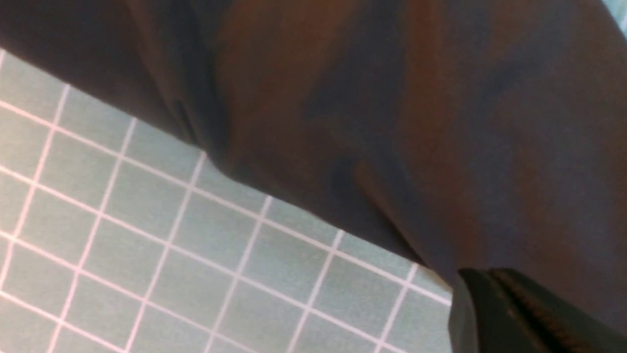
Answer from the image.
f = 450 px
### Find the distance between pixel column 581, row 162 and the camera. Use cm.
Around 24.9 cm.

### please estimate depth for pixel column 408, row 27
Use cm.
Around 25.5 cm.

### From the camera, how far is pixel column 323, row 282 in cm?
Around 27.0 cm.

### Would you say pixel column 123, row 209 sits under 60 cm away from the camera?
Yes.

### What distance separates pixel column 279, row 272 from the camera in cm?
Around 27.3 cm.

